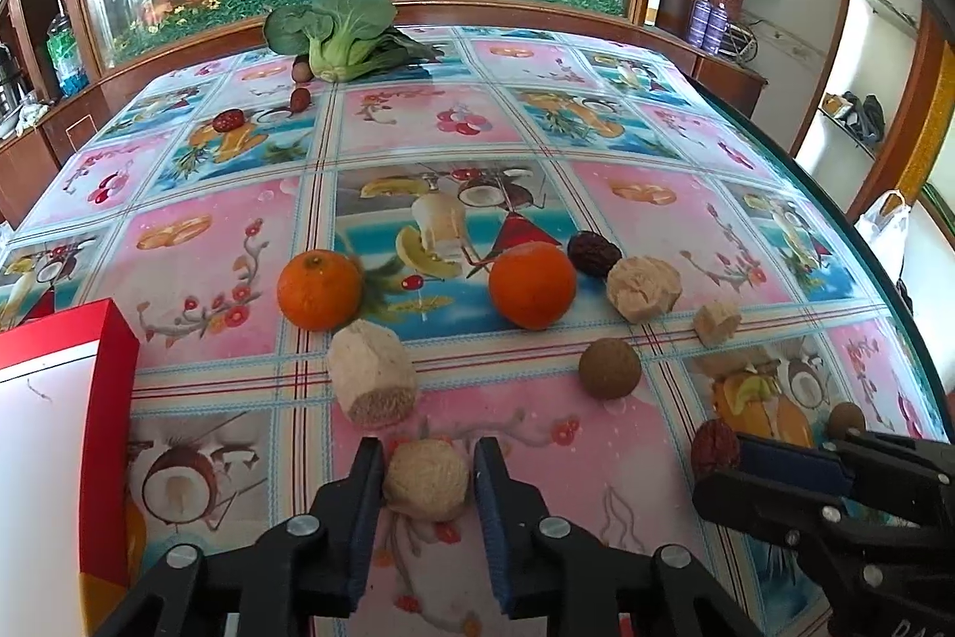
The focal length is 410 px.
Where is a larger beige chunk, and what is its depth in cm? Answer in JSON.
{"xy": [373, 374], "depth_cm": 11.8}
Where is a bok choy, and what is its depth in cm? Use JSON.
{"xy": [339, 42], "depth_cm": 27.9}
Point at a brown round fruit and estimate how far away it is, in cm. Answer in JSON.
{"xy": [610, 368], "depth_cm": 12.7}
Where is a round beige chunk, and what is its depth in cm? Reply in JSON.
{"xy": [427, 487], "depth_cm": 10.8}
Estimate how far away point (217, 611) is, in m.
0.062
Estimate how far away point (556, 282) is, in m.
0.139
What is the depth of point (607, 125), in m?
0.272
